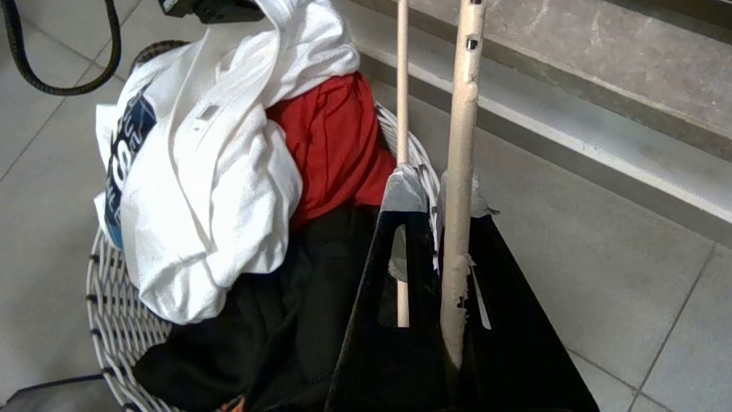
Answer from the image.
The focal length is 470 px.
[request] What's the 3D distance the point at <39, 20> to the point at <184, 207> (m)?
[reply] Just about 1.106 m.
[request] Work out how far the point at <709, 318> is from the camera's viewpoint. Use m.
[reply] Close to 0.606 m.
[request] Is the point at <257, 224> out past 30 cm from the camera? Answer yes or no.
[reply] yes
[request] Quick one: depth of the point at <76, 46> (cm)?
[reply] The camera is 109.4 cm from the point at <76, 46>.
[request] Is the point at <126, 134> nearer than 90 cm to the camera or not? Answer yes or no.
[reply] yes
